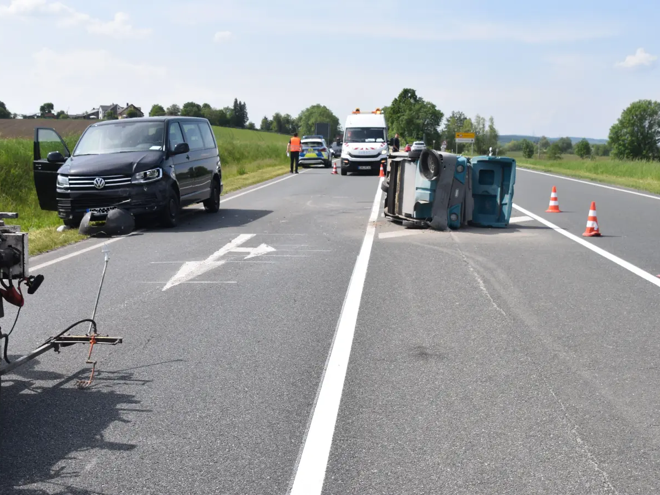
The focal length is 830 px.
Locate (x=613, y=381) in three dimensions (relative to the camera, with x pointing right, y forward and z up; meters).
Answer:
(1.94, 5.68, -0.92)

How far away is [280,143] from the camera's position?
7120cm

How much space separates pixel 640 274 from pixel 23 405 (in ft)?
24.9

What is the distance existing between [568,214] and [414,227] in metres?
4.90

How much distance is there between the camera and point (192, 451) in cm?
438

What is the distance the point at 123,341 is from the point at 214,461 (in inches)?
102

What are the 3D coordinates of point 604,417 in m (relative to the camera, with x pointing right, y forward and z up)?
(1.63, 4.95, -1.01)

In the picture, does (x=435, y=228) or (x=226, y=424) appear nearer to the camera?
(x=226, y=424)

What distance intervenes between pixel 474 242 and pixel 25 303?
722 centimetres

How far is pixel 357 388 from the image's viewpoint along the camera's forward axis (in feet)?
18.0

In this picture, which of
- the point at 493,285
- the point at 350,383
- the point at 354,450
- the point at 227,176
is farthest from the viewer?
the point at 227,176

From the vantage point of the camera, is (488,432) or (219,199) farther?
(219,199)

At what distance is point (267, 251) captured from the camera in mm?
12021

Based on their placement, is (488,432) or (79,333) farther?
(79,333)

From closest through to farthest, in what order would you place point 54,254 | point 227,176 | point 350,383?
point 350,383 → point 54,254 → point 227,176

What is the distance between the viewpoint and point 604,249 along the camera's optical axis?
12268 mm

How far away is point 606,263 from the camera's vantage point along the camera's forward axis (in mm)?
10974

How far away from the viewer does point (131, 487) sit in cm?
392

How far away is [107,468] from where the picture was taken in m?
4.15

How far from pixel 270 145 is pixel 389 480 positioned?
5951 centimetres

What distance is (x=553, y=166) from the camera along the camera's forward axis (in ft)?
186

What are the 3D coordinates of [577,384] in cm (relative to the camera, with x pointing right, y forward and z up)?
(167, 562, -92)

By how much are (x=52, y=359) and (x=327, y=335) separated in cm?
219
